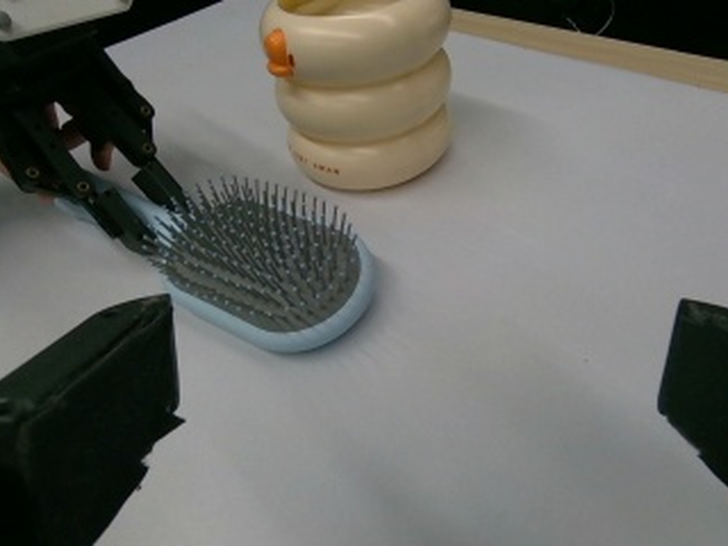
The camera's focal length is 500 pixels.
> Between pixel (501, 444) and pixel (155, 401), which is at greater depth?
pixel (501, 444)
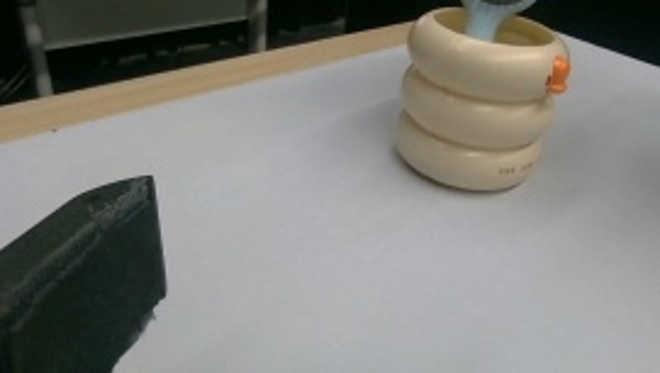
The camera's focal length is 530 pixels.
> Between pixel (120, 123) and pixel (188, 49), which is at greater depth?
pixel (188, 49)
